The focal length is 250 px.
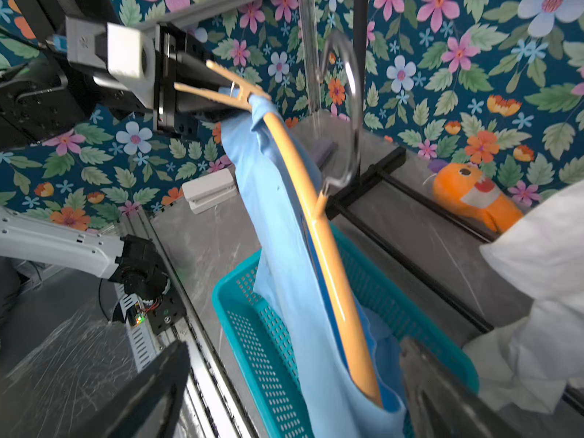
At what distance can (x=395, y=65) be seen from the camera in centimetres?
66.1

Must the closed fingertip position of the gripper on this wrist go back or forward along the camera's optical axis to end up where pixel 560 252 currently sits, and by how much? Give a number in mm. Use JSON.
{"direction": "forward", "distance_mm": 99}

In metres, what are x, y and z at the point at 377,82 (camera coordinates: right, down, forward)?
(0.254, -0.381, 0.731)

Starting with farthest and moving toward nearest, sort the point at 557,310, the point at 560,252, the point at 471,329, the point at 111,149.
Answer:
the point at 111,149
the point at 471,329
the point at 557,310
the point at 560,252

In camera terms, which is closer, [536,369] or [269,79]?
[536,369]

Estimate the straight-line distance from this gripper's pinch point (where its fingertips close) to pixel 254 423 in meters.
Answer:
0.42

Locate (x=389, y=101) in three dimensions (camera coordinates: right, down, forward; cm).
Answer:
(28.9, -32.7, 73.3)

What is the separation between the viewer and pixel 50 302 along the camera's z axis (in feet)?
1.99

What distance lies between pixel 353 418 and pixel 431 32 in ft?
2.33

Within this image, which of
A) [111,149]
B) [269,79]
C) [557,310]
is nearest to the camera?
[557,310]

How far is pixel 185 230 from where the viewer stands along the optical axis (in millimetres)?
698

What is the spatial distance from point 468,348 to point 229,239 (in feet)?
1.76

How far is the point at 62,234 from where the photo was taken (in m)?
0.40

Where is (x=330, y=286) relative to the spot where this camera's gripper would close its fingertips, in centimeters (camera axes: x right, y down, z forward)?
(1.9, -2.0, 1.7)

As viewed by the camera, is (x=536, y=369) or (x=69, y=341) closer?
(x=536, y=369)

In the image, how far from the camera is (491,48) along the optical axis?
0.48m

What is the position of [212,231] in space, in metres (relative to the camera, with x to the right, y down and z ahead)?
(-0.220, 0.031, 0.680)

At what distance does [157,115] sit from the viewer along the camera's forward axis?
24.1 cm

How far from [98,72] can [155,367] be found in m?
0.20

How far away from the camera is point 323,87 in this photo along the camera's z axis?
0.92 m

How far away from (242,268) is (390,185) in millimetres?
458

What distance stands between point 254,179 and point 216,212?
519mm

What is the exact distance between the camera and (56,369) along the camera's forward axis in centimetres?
50.8

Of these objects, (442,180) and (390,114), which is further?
(390,114)

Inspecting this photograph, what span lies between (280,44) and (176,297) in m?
0.77

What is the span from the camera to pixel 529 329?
274 mm

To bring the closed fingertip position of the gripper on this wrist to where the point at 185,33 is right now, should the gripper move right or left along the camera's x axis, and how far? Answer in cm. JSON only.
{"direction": "left", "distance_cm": 10.5}
